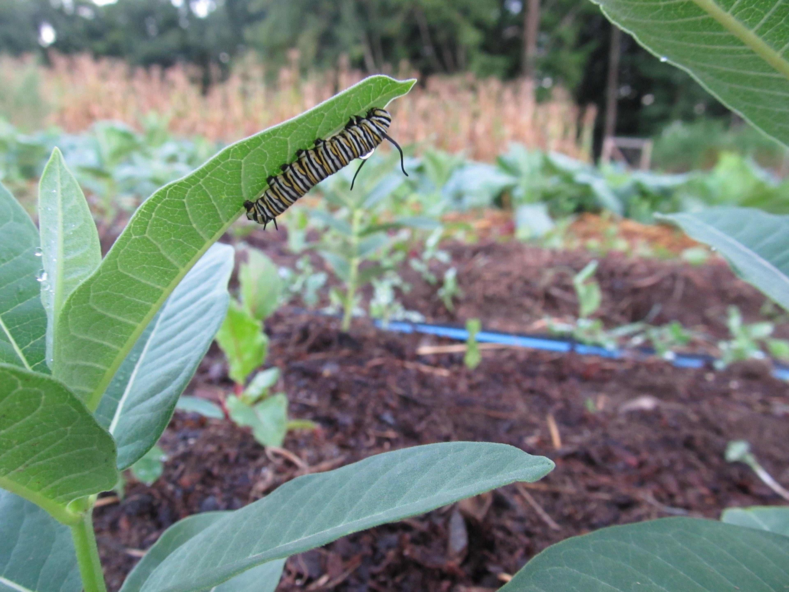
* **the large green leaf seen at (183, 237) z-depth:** 15.1 cm
